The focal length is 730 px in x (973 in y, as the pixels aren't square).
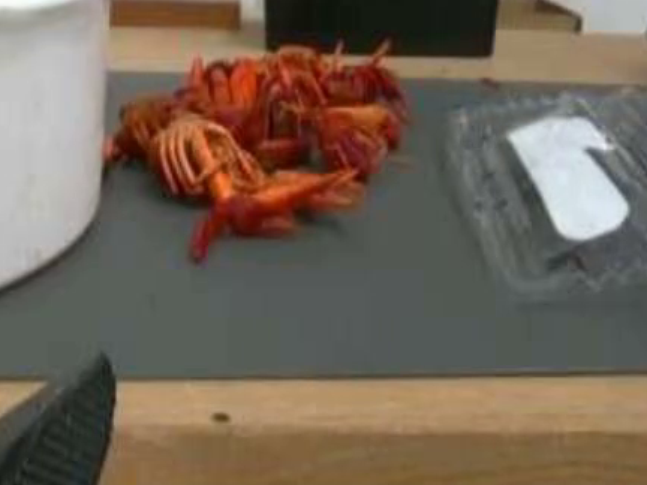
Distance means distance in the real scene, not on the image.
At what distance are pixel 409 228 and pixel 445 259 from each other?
0.036 metres

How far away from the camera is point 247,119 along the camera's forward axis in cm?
42.1

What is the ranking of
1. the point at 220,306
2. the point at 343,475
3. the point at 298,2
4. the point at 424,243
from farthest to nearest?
the point at 298,2
the point at 424,243
the point at 220,306
the point at 343,475

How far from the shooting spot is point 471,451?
0.244 m

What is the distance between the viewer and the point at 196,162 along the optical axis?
0.382 metres

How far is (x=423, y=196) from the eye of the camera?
0.408 m

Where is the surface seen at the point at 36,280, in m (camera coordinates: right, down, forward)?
(-0.124, 0.013, 0.316)

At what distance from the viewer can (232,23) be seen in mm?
813

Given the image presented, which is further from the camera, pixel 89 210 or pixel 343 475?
pixel 89 210

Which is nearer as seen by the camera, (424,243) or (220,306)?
(220,306)

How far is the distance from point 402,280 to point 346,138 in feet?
0.394

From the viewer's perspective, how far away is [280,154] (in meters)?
0.428

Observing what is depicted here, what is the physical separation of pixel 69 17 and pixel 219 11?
53.5cm

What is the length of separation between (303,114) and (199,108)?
0.217 feet

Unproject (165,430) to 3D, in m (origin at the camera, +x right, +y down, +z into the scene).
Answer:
(-0.053, 0.048, 0.241)

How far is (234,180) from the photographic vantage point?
1.259ft

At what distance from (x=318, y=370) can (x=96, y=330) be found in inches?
3.51

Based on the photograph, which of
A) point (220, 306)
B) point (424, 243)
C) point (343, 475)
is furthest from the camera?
point (424, 243)

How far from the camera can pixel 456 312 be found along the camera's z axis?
0.993 ft

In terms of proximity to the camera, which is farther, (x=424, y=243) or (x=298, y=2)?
(x=298, y=2)

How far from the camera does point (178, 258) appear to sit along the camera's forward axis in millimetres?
336

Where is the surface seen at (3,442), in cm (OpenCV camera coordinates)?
(-4.1, 1.9, 9.3)

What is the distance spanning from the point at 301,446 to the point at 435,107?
35.9 cm
